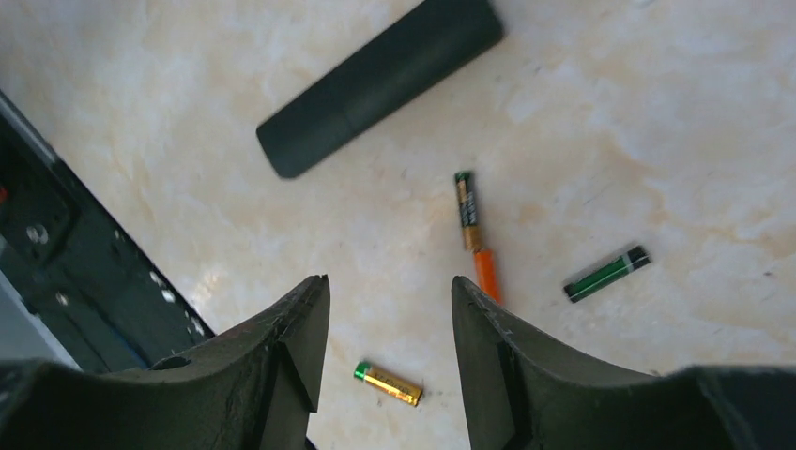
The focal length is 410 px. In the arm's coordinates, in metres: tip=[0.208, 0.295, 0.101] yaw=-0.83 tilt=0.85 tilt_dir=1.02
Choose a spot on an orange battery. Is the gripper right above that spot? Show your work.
Orange battery: at (482, 257)
Going straight down, the gripper lands at: (435, 254)
Gap right in the image ≈ 0.028 m
Gap up in the image ≈ 0.001 m
Image right, in the arm's axes = (cos(yaw), sin(yaw)) = (cos(-0.83), sin(-0.83)) = (0.675, -0.738)
Image up, in the arm's axes = (-sin(yaw), cos(yaw)) = (0.738, 0.675)
Move = gap right × image right + gap up × image up = 0.028 × (0.675, -0.738) + 0.001 × (0.738, 0.675) = (0.020, -0.020) m
Target = tip + move = (0.208, 0.295) + (0.020, -0.020) = (0.228, 0.275) m
Length of the move = √(0.020² + (-0.020)²) = 0.028 m
Lined up (within 0.02 m)? 0.028 ≥ 0.02, so no
